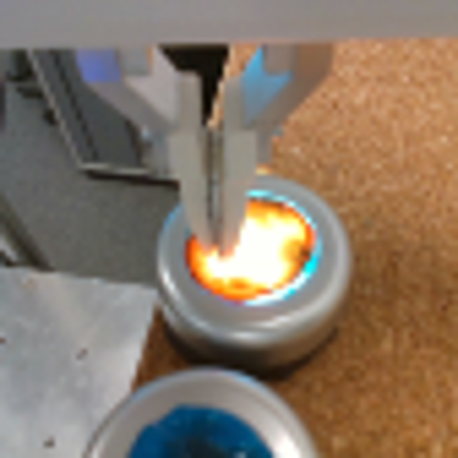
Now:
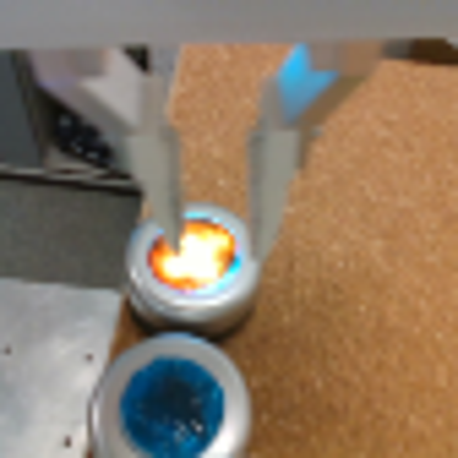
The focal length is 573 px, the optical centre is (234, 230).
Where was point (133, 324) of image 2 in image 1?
[167, 344]
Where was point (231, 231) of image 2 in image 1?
[307, 217]
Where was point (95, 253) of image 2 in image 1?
hidden
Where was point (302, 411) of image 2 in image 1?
out of view
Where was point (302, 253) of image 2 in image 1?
[410, 249]
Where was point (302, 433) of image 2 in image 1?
out of view
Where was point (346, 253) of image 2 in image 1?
out of view
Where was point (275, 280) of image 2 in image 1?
[370, 288]
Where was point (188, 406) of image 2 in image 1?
out of view
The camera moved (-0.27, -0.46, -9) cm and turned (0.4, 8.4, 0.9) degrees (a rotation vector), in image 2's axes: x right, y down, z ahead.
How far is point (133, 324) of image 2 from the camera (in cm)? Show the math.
Match in image 1: (167, 344)
Lens distortion: small
Without the rotation = (167, 344) rotated by (-0.4, -8.4, -0.9) degrees = (81, 353)
Parallax in x = 81 - 133 = -52 px
Pixels from centre = 81 - 234 = -153 px
Depth = (focal length × move right - pixels from centre × move ahead) / parallax = (573 × (-0.27) - (-153) × (-9)) / (-52) = (-154.71 - 1377) / (-52) = -1531.71 / (-52) = 29.5 cm
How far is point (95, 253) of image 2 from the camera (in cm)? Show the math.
Match in image 1: hidden, so can't triangulate
Depth by eye ≈ 178.2 cm
